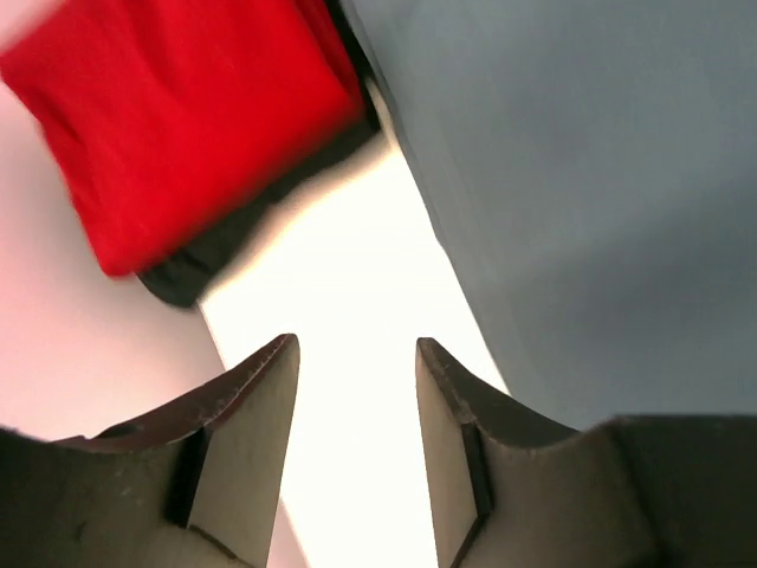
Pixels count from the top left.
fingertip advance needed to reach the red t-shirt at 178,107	184 mm.
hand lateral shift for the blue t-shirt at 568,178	Right 110 mm.
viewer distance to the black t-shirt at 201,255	354 mm.
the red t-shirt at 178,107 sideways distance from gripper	Left 116 mm.
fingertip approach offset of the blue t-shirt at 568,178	124 mm.
